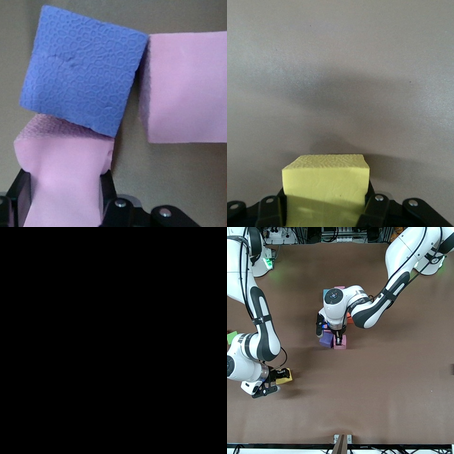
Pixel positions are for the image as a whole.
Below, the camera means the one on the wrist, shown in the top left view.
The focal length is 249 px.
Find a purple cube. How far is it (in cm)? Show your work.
Pixel: (82, 72)
Edge pixels: (31, 53), (131, 86)
Span in pixels = √((131 − 31)² + (86 − 53)²) = 105 px
Real span ≈ 5.8 cm
Depth = focal length × real span / span in pixels = 249 × 5.8 / 105 = 13.8 cm
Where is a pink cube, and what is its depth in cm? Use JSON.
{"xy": [63, 186], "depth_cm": 14.2}
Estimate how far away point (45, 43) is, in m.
0.14
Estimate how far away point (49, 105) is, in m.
0.14
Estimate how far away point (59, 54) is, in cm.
13.6
